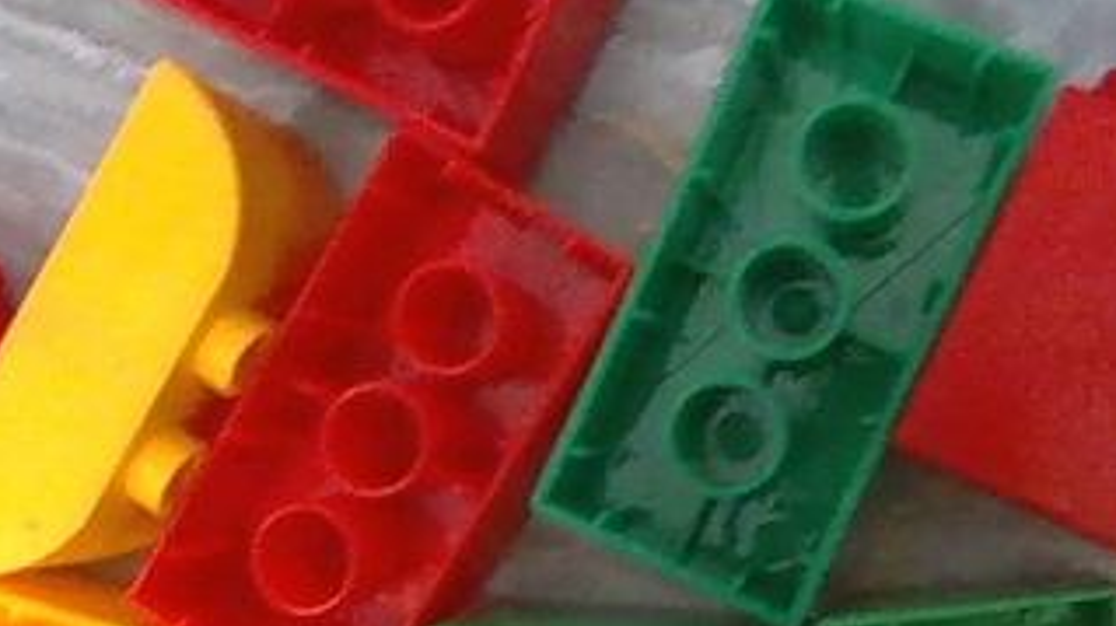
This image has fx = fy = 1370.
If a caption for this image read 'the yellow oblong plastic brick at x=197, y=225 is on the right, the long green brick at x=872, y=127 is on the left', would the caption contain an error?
Yes
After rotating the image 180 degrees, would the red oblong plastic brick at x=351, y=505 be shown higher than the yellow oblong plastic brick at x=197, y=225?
Yes
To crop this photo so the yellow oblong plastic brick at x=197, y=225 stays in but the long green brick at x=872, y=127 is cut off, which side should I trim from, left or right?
Right
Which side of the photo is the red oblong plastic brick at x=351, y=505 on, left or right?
Left
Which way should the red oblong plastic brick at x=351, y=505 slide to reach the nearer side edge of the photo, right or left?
Left
